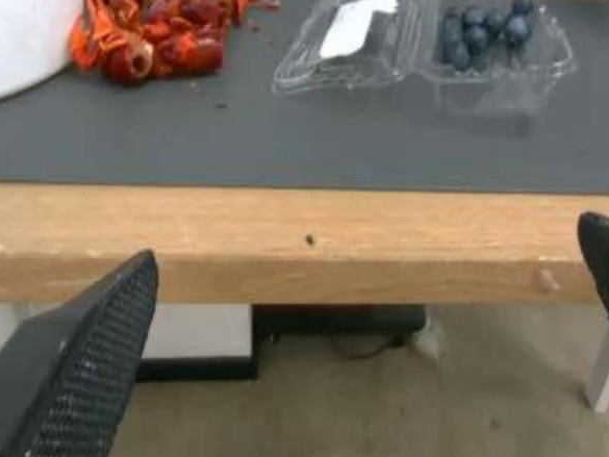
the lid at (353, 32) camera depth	38 centimeters.
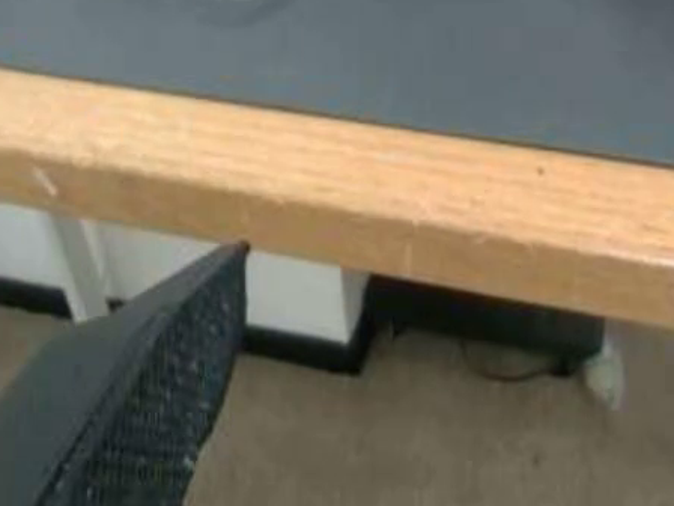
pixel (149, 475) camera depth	9 centimeters.
